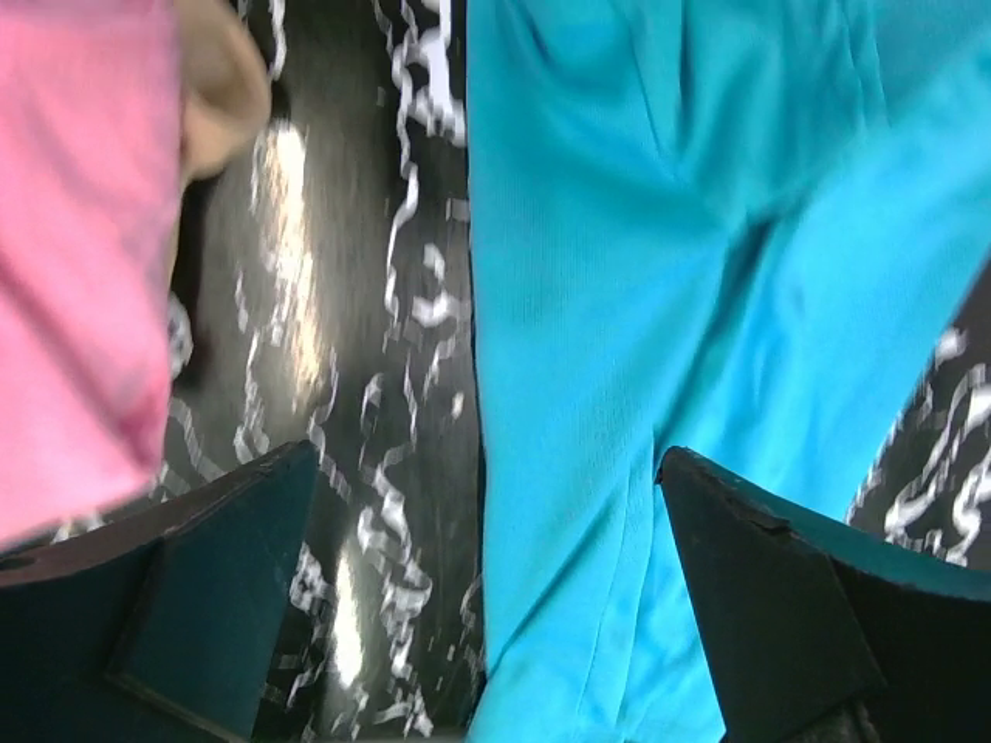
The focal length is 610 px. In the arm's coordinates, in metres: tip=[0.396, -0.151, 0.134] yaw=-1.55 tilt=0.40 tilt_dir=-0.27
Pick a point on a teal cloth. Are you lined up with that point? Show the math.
Teal cloth: at (731, 194)
Where the gripper would land: (460, 292)
Offset right in the image ~ 0.098 m
Offset up in the image ~ 0.045 m
Image right, in the arm's axes = (cos(yaw), sin(yaw)) = (cos(-1.55), sin(-1.55)) = (0.021, -1.000)
Image up, in the arm's axes = (-sin(yaw), cos(yaw)) = (1.000, 0.021)
Move = offset right * image right + offset up * image up = 0.098 * (0.021, -1.000) + 0.045 * (1.000, 0.021) = (0.047, -0.097) m
New position = tip + move = (0.396, -0.151) + (0.047, -0.097) = (0.443, -0.248) m
Length of the move = sqrt(0.047**2 + (-0.097)**2) = 0.108 m
Lined up (within 0.02 m)? 0.108 >= 0.02, so no
